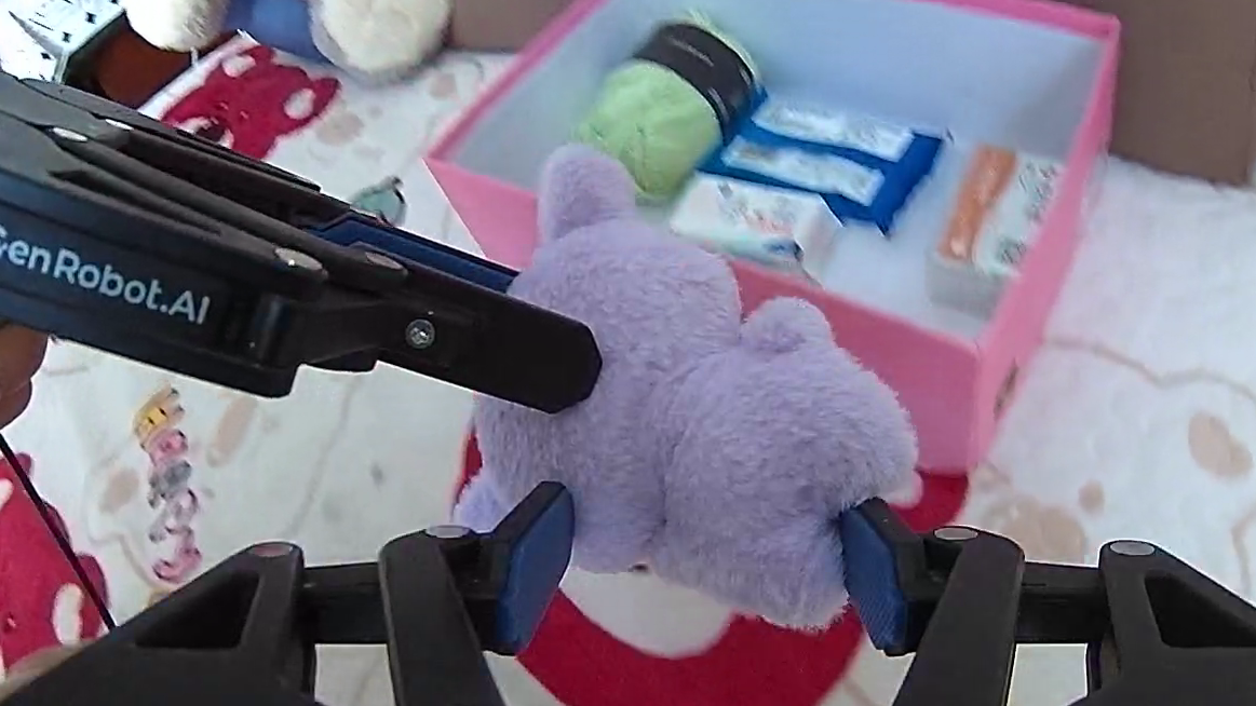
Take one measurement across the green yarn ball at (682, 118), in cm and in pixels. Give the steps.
Physical span ≈ 7.4 cm
Edges: (622, 64), (717, 150)
Span in pixels = √((717 - 622)² + (150 - 64)²) = 128 px
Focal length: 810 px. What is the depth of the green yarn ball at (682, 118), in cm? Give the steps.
Distance from the camera = focal length · physical span / span in pixels = 810 · 7.4 / 128 = 46.8 cm
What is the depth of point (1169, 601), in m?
0.077
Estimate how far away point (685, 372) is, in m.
0.141
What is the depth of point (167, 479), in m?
0.410
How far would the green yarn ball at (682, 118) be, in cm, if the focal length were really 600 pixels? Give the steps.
Distance from the camera = focal length · physical span / span in pixels = 600 · 7.4 / 128 = 34.7 cm
